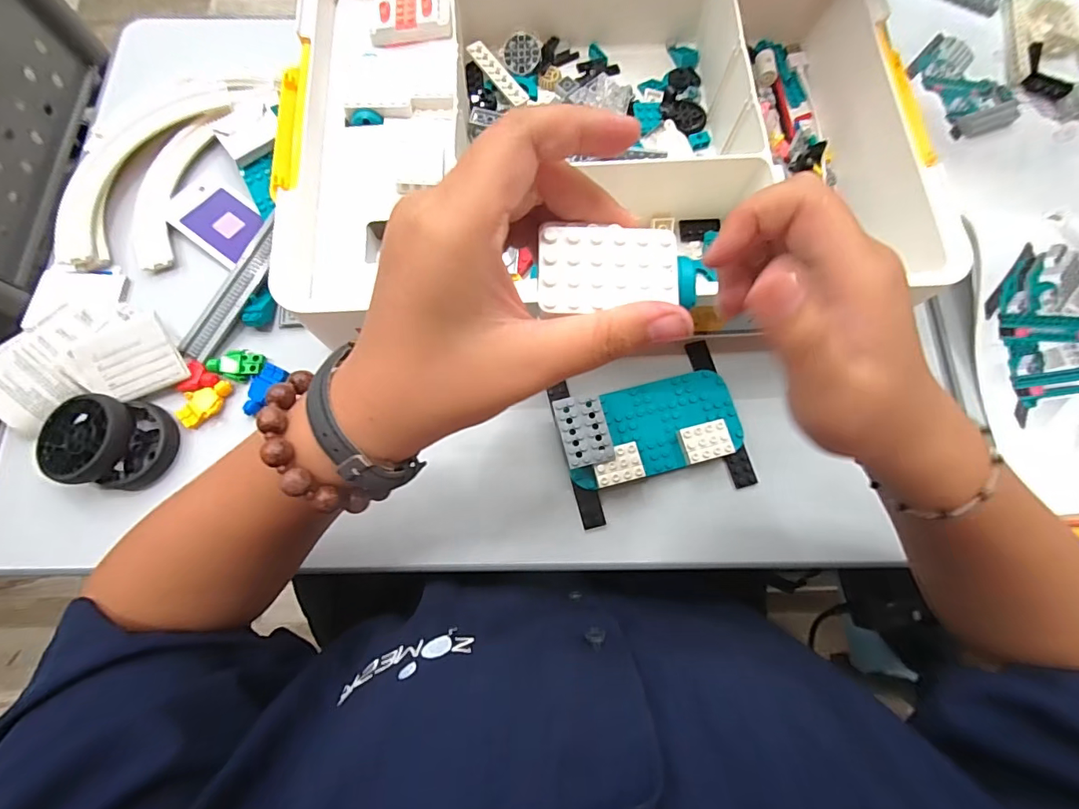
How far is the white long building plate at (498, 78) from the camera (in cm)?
39.4
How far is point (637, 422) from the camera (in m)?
0.312
